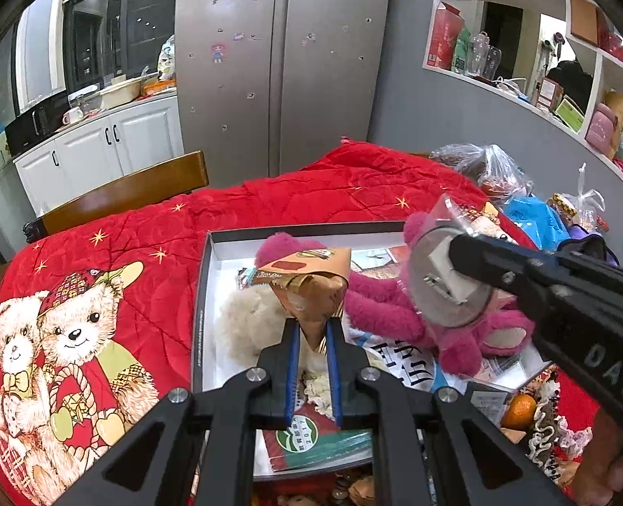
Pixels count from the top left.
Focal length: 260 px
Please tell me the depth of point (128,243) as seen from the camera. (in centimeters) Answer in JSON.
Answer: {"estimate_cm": 26.7}
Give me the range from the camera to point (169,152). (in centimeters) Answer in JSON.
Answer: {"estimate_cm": 127.6}
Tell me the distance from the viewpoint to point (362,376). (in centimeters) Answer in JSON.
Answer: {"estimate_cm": 7.4}
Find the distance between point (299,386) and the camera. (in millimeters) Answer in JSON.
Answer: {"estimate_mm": 165}
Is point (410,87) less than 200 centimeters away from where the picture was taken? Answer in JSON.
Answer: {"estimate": true}
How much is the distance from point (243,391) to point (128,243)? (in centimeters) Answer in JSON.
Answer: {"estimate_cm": 29.9}
